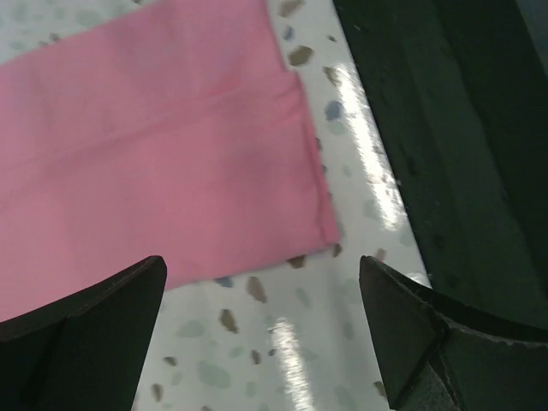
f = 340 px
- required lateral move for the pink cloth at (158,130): left
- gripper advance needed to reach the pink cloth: 14 centimetres
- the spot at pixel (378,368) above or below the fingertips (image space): below
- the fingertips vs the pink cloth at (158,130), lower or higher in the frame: lower
